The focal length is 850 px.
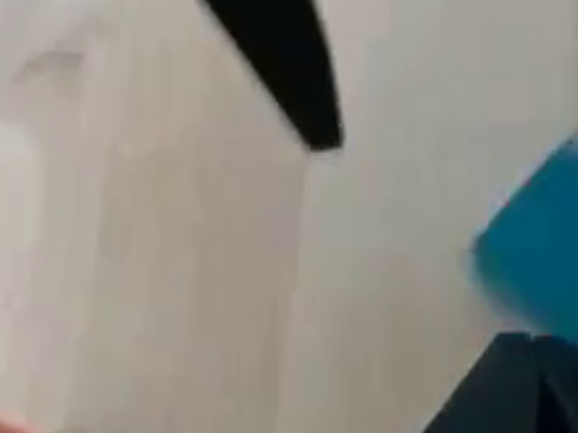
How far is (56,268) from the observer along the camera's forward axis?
0.152 m

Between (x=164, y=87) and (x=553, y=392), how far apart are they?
104mm

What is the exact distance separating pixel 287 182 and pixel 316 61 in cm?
5.9

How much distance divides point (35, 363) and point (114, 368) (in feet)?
0.045

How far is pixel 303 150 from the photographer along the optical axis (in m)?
0.146

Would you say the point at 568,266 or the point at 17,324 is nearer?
the point at 568,266

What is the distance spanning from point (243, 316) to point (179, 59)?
0.055 m

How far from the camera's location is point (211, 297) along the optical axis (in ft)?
0.456

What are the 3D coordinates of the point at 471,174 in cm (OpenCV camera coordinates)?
(2.9, -0.7, 13.3)

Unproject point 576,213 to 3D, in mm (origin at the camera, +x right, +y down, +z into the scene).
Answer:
(38, 0, 109)

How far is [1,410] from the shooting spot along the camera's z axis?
0.142 metres

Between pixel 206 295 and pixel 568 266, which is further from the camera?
pixel 206 295

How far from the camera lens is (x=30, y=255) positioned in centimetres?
15.5

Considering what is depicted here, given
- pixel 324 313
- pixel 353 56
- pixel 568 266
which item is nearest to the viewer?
pixel 568 266

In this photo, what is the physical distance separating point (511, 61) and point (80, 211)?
0.078 m

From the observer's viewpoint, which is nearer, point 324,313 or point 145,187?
point 324,313

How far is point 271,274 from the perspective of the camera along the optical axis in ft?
0.451

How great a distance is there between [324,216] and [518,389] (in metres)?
0.062

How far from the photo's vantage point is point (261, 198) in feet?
0.475

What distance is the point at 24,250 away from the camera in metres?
0.156

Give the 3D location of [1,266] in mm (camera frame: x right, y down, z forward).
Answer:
(-47, 9, 156)

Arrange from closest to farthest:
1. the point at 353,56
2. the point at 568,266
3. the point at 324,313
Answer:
the point at 568,266 < the point at 324,313 < the point at 353,56

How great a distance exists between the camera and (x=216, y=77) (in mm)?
160
